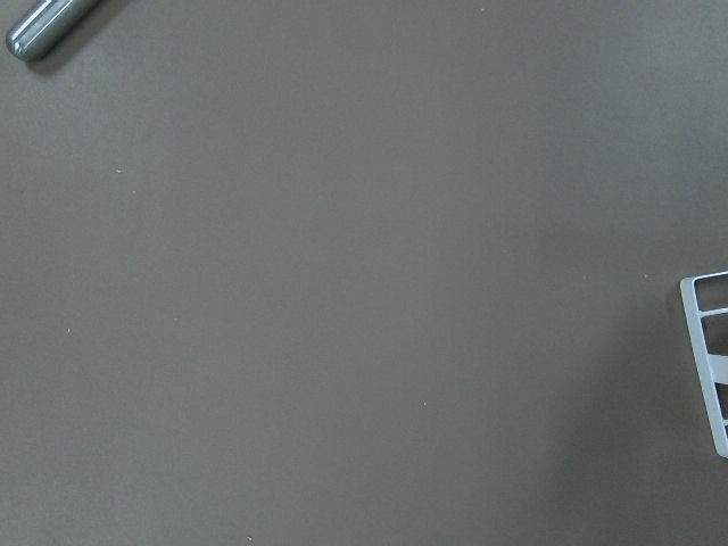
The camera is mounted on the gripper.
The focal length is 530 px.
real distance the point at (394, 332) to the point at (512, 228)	11.4 cm
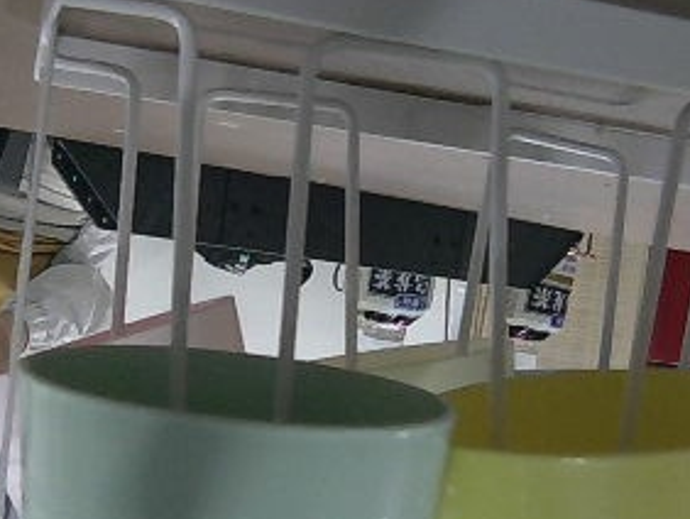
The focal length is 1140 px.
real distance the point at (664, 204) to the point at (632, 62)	4.6 cm
